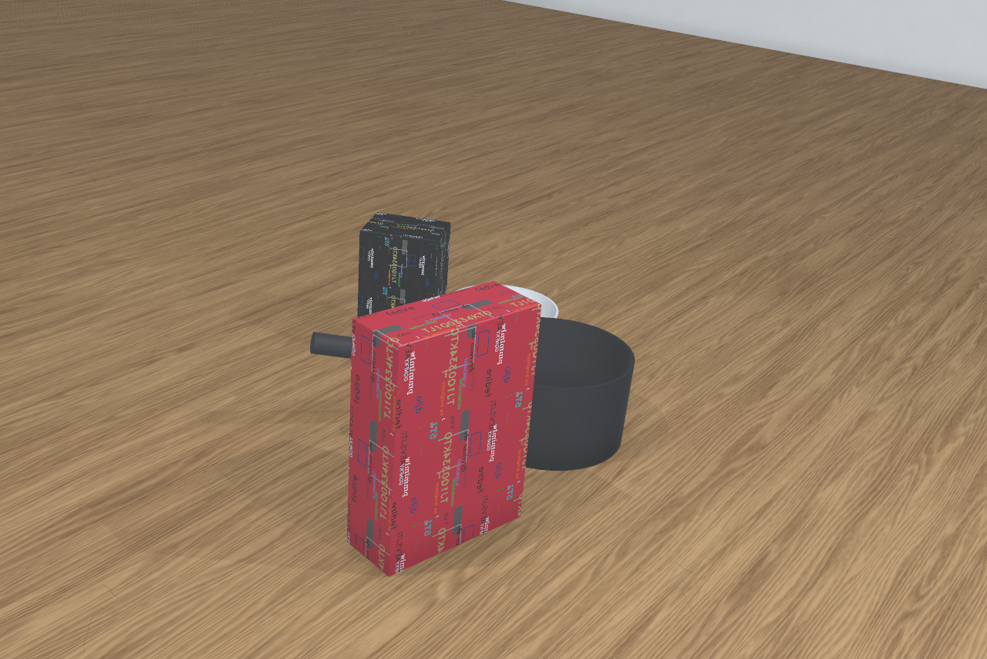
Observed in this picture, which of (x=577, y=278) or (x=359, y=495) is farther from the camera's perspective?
(x=577, y=278)

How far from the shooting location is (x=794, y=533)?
3.510 ft

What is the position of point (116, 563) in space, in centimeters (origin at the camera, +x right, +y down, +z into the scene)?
(-31.9, 19.8, 95.3)

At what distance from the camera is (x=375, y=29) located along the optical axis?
3.29m

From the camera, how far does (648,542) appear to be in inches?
40.88

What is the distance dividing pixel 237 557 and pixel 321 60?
6.827 ft

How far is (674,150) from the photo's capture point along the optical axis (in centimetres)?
231.2

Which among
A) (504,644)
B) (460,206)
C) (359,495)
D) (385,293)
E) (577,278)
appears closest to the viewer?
(504,644)

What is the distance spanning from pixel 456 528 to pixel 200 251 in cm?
77.5

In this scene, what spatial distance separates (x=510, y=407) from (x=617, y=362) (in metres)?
0.26

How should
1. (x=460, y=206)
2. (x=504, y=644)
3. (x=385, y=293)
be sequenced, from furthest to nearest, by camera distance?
(x=460, y=206) → (x=385, y=293) → (x=504, y=644)

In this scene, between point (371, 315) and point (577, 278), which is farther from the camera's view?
point (577, 278)

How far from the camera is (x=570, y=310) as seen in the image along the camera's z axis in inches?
59.68

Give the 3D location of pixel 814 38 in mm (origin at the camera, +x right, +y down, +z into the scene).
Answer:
(969, -876, 3400)

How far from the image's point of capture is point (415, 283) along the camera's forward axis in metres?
1.27

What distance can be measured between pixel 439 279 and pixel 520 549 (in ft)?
1.27

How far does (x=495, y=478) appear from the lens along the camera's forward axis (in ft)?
3.33

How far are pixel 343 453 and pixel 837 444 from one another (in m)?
0.54

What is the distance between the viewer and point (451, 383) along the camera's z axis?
92.8 centimetres

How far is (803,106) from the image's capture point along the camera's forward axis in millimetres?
2784

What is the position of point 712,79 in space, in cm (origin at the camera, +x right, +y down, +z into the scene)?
(58.2, -66.7, 300.3)

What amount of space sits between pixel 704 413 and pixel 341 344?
0.43m

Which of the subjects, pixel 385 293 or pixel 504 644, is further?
pixel 385 293
